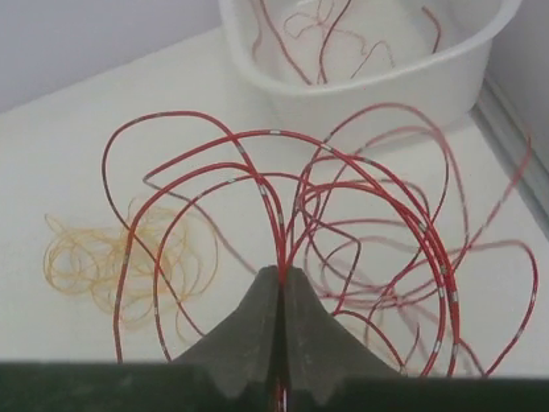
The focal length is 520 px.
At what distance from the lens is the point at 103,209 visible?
2.223ft

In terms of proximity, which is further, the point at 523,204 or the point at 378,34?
the point at 378,34

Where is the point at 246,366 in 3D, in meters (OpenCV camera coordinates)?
(-0.004, 0.025, 0.079)

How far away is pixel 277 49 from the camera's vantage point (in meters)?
0.740

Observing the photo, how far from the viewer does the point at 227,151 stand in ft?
2.255

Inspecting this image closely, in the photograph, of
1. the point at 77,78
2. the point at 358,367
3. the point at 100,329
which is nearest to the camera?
the point at 358,367

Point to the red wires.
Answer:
(281, 258)

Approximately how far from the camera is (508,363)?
47.0 centimetres

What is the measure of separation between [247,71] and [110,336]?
32.7 centimetres

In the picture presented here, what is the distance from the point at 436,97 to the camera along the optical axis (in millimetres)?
546

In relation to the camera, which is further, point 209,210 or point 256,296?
point 209,210

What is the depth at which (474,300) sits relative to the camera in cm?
51.0

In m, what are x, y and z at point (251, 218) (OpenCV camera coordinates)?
(-0.028, 0.013, 0.619)

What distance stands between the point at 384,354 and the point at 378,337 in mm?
18

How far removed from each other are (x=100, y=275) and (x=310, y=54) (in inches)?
16.34

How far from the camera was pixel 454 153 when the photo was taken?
2.009ft

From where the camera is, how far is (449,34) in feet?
2.335

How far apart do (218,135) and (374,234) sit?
0.264 meters
